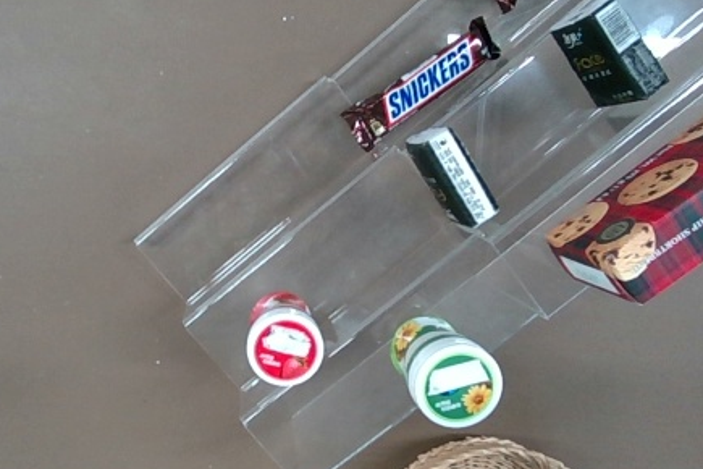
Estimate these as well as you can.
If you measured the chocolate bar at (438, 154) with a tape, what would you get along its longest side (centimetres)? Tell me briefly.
Best guess, 7.2 centimetres.

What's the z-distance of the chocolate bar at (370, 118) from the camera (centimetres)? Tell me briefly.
About 51.4 centimetres.

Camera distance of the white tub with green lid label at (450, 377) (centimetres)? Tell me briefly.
Around 37.1 centimetres.

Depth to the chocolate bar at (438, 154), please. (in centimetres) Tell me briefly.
Roughly 42.3 centimetres.

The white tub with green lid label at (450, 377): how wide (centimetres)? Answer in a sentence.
I'd put it at 4.8 centimetres.

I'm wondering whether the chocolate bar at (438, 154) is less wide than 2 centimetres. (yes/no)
No.

